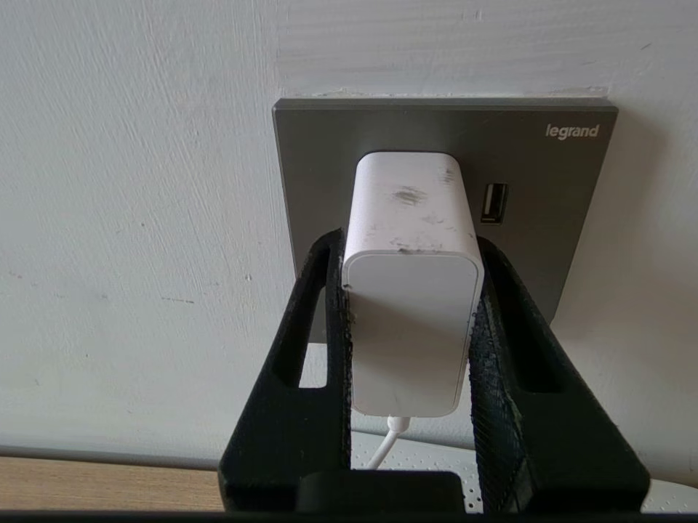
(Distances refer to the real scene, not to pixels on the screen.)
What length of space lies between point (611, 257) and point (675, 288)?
1.03 inches

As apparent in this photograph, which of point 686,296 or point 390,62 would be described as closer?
point 390,62

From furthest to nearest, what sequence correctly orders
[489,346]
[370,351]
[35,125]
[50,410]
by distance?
1. [50,410]
2. [35,125]
3. [370,351]
4. [489,346]

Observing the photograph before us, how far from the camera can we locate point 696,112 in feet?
0.375

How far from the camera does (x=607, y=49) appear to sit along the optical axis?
10.8 centimetres

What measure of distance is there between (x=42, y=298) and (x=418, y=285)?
0.508ft

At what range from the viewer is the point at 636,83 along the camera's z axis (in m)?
0.112

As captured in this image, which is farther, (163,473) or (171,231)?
(163,473)

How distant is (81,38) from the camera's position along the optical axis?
0.395ft

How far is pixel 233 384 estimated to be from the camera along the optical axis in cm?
20.2

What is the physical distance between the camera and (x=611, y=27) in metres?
0.105

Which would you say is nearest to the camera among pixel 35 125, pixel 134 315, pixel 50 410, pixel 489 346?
pixel 489 346

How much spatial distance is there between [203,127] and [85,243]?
0.218ft

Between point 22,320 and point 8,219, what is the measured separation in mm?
52

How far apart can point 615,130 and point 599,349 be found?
84mm

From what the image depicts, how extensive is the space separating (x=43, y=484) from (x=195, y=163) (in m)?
0.196

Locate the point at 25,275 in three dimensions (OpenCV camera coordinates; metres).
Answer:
(-0.118, 0.005, 0.175)

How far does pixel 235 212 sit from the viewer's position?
0.148 m

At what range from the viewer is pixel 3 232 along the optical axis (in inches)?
6.42

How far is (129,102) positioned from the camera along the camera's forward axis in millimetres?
129

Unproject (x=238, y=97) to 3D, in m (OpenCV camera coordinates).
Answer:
(-0.029, -0.043, 0.125)

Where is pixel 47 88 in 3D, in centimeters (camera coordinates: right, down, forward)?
(-8.1, -4.7, 13.0)
